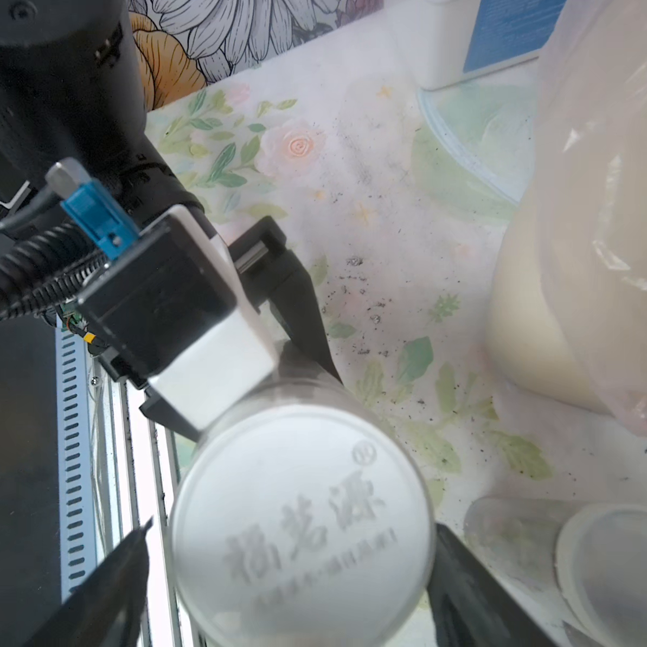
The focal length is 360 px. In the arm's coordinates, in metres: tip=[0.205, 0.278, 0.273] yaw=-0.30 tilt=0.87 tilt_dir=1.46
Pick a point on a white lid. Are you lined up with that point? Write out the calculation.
White lid: at (641, 565)
Spot straight below the gripper: (286, 544)
Error right in the image ~ 0.125 m
Error up in the image ~ -0.012 m
Image right, in the arm's axes = (cos(yaw), sin(yaw)) = (cos(-0.30), sin(-0.30)) = (0.955, -0.296)
Image up, in the arm's axes = (-sin(yaw), cos(yaw)) = (0.296, 0.955)
Move = error right * image right + error up * image up = 0.125 * (0.955, -0.296) + (-0.012) * (0.296, 0.955) = (0.116, -0.048) m
Goal = tip + move = (0.205, 0.278) + (0.116, -0.048) = (0.321, 0.230) m
Length of the move = sqrt(0.116**2 + (-0.048)**2) = 0.126 m
Lined up (within 0.02 m)? 0.126 >= 0.02, so no
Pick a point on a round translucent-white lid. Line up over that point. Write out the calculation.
Round translucent-white lid: at (299, 519)
Spot straight below the gripper: (286, 544)
Error right in the image ~ 0.006 m
Error up in the image ~ 0.006 m
Image right, in the arm's axes = (cos(yaw), sin(yaw)) = (cos(-0.30), sin(-0.30)) = (0.955, -0.296)
Image up, in the arm's axes = (-sin(yaw), cos(yaw)) = (0.296, 0.955)
Move = error right * image right + error up * image up = 0.006 * (0.955, -0.296) + 0.006 * (0.296, 0.955) = (0.008, 0.004) m
Goal = tip + move = (0.205, 0.278) + (0.008, 0.004) = (0.213, 0.282) m
Length of the move = sqrt(0.008**2 + 0.004**2) = 0.009 m
Lined up before the move (within 0.02 m)? 0.009 < 0.02, so yes
